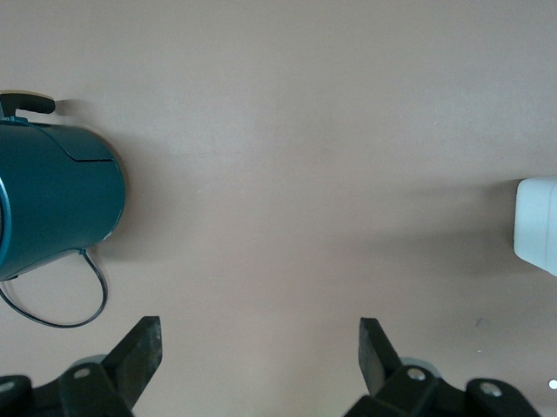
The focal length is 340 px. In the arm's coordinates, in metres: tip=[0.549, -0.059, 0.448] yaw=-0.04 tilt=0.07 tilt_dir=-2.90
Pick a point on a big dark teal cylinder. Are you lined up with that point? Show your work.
Big dark teal cylinder: pixel (63, 191)
Spot straight below the gripper: (292, 219)
Offset right in the picture ≈ -0.320 m
Offset up in the picture ≈ 0.064 m
Picture right, in the arm's axes = (cos(yaw), sin(yaw)) = (cos(-0.04), sin(-0.04)) = (0.999, -0.040)
Picture up, in the arm's axes = (-sin(yaw), cos(yaw)) = (0.040, 0.999)
Move = offset right · picture right + offset up · picture up = -0.320 · (0.999, -0.040) + 0.064 · (0.040, 0.999) = (-0.317, 0.077) m
Goal = tip + move = (0.549, -0.059) + (-0.317, 0.077) = (0.232, 0.018) m
Length of the move = √((-0.317)² + 0.077²) = 0.326 m
Lined up (within 0.02 m)? 0.326 ≥ 0.02, so no
